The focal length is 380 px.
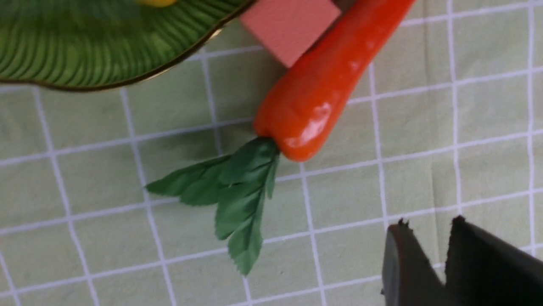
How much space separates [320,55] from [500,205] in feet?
0.511

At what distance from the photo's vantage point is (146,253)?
0.799ft

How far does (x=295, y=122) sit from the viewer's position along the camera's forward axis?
18.9cm

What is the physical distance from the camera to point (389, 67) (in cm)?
22.7

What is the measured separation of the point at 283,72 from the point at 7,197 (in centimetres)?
18.1

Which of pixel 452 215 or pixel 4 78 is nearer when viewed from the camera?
pixel 4 78

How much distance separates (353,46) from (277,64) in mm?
50

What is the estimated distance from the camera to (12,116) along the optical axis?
22.2cm

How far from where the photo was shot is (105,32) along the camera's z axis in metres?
0.204

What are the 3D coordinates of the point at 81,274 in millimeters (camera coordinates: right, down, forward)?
(-126, 72, 245)

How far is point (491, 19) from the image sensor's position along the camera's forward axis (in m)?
0.224

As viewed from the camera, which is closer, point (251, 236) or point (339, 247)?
point (251, 236)

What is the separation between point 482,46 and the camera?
0.227 meters

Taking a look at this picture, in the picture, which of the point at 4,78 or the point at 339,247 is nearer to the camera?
the point at 4,78

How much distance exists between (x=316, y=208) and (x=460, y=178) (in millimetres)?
92

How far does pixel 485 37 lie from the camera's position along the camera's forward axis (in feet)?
0.741

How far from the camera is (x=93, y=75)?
0.188 m

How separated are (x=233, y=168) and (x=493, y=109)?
161mm

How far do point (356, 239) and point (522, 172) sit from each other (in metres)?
0.112

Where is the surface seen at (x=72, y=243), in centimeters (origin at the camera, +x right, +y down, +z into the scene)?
(-12.9, 5.2, 24.0)

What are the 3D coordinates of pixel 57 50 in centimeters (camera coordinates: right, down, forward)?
(-11.3, -5.5, 19.7)
